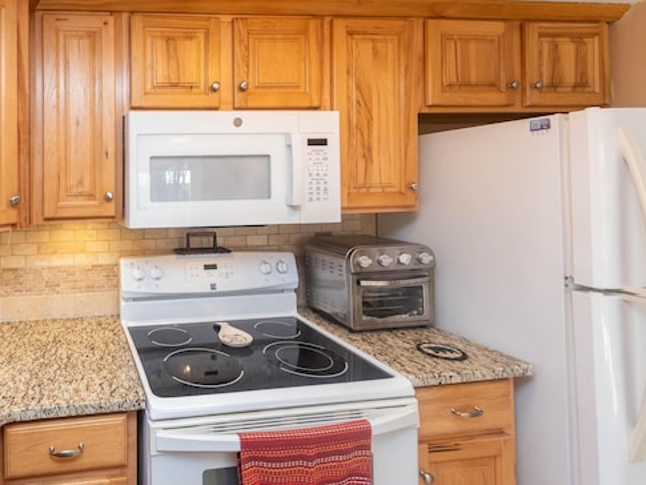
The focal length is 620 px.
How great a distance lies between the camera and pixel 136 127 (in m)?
1.93

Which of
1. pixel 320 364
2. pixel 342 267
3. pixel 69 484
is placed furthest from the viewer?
pixel 342 267

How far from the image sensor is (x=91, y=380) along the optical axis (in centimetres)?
164

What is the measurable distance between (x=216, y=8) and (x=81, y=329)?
1.19 meters

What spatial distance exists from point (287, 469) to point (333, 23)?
1.46 metres

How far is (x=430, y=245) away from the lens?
2.28 metres

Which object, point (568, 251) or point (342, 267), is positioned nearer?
point (568, 251)

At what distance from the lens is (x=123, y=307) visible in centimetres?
222

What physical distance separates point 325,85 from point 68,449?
1363mm

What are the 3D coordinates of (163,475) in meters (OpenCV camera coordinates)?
(-0.37, 0.54, 1.46)

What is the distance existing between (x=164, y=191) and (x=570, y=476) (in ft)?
4.75

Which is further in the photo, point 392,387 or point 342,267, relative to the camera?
point 342,267

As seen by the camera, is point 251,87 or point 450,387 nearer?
point 450,387

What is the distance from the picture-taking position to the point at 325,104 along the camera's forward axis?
2129 millimetres

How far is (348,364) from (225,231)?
912mm

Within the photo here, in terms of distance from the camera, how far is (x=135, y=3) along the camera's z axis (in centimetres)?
198

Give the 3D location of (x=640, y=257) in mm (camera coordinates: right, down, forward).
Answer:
(778, 38, 1515)

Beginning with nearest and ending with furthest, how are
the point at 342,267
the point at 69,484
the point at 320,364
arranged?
1. the point at 69,484
2. the point at 320,364
3. the point at 342,267

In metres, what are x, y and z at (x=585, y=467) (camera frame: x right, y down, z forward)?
(0.67, 0.57, 1.58)

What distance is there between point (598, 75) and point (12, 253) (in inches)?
88.5

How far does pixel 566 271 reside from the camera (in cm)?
162

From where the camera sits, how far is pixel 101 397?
152 centimetres

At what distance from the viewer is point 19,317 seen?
2.28 meters
